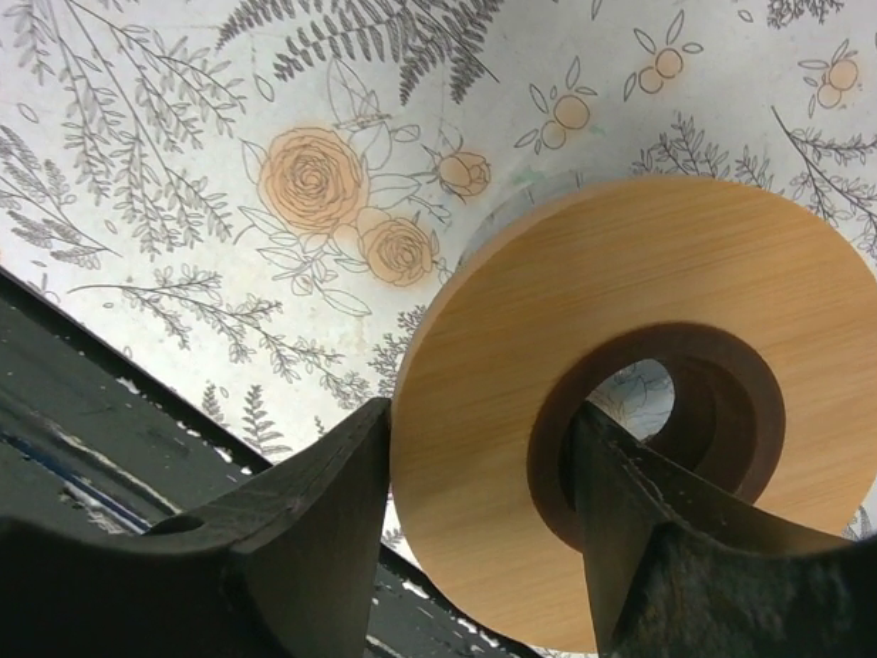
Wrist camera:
how far do I still have to push forward to be even with the brown coffee filter seen at (x=684, y=272)
I need it in centimetres. Digits only.
0.7

Gripper pointing at the brown coffee filter seen at (x=684, y=272) with under 3cm of offset from its axis? Return a boolean.
false

